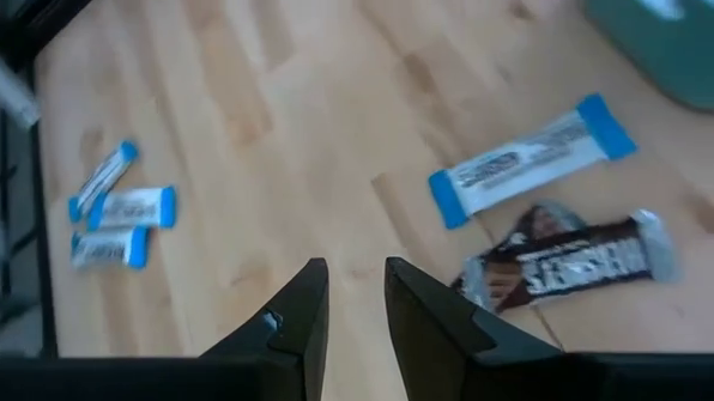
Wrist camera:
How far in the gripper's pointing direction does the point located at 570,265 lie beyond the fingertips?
5.9 centimetres
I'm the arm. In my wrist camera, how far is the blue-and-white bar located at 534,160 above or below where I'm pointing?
1.1 centimetres up
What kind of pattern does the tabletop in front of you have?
It has a light wood grain with darker streaks and patches.
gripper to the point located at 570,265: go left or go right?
right
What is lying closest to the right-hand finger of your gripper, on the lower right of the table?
Brown-and-silver wrapped snack bars
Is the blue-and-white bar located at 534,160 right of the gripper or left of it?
right
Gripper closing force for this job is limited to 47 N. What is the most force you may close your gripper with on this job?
47 N
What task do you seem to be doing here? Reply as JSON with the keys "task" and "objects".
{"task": "picking up or sorting items on a table", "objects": "wrapped snack bars"}
